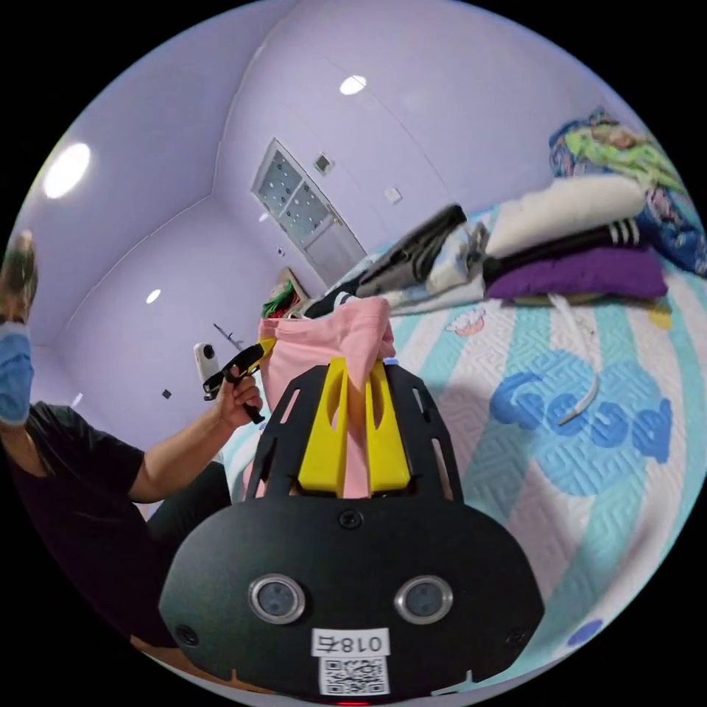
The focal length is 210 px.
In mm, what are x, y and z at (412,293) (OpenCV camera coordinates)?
(109, -134, 385)

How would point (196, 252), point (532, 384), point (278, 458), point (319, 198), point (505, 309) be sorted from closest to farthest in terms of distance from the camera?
point (278, 458) → point (532, 384) → point (505, 309) → point (319, 198) → point (196, 252)

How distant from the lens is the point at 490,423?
6.88 inches

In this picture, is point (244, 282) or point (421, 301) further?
point (244, 282)

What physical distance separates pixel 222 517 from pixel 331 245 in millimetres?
1724

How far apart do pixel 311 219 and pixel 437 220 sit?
4.446 ft

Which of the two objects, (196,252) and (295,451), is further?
(196,252)

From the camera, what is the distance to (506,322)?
0.243 meters

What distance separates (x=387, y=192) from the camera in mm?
916

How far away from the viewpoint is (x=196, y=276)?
5.575ft

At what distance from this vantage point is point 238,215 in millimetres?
1727

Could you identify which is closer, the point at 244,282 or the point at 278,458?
the point at 278,458

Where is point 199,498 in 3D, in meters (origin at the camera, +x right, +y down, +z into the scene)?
(-0.353, 0.306, 0.329)

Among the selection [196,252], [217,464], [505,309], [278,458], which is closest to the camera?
[278,458]

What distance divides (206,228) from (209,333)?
120.4 centimetres

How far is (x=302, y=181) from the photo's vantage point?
3.580 feet

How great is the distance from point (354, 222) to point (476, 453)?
1.442 metres

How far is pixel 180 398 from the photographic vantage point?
1.681 meters

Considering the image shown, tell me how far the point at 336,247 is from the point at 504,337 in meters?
1.532

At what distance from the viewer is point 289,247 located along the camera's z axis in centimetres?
174.9

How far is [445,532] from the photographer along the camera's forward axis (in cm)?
4.1

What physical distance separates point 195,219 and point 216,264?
25.24 inches

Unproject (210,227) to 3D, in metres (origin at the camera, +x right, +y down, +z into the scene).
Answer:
(-1.627, -1.503, 1.690)
